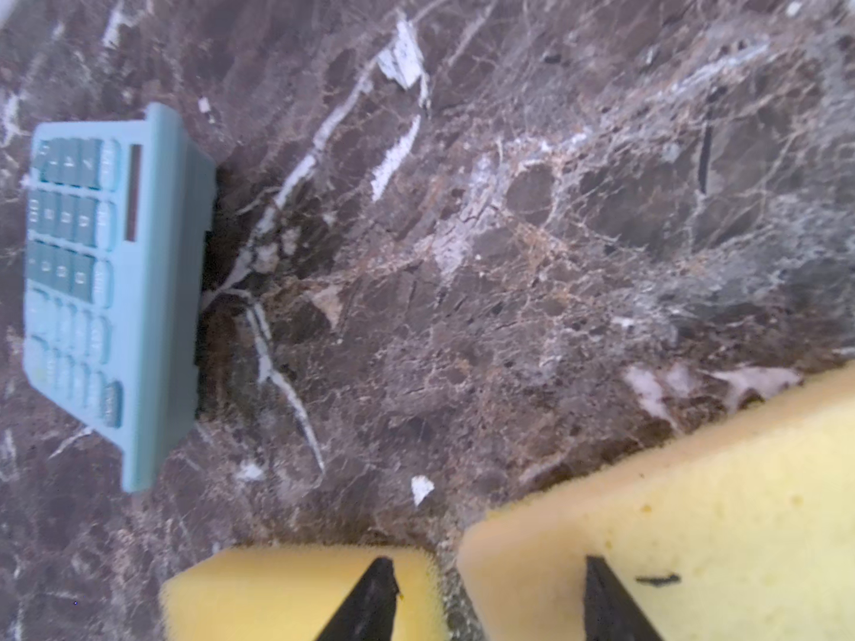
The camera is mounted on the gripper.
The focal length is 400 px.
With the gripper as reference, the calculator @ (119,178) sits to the left.
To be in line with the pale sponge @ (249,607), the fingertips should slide 8.3 centimeters to the left.
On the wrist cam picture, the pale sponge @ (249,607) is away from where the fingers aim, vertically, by 4.9 centimeters down.
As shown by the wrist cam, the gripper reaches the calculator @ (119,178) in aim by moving up.
